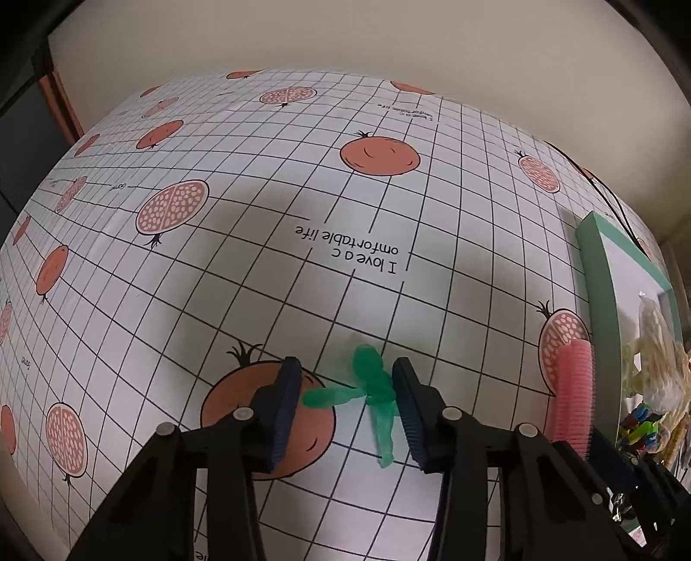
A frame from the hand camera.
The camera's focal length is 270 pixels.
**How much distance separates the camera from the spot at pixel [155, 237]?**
About 16.1 centimetres.

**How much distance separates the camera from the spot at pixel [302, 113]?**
About 23.6 centimetres.

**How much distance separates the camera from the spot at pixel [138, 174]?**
About 19.7 centimetres.

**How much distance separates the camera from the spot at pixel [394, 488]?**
About 10.4 centimetres.

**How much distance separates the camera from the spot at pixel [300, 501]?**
About 10.0 centimetres.

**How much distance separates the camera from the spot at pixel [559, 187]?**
About 21.7 centimetres.

